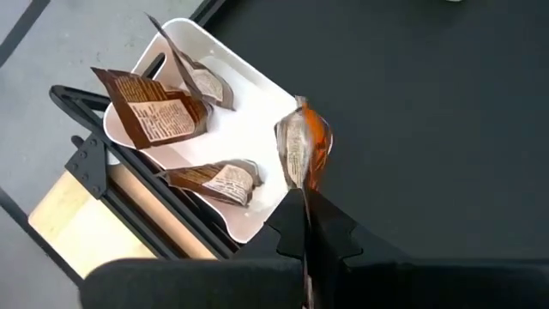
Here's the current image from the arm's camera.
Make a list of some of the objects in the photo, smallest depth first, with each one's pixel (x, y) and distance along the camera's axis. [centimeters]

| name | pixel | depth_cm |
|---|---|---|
| black metal frame | [80, 105] | 32.8 |
| white plastic bin | [246, 132] | 33.1 |
| light wooden board | [79, 227] | 36.7 |

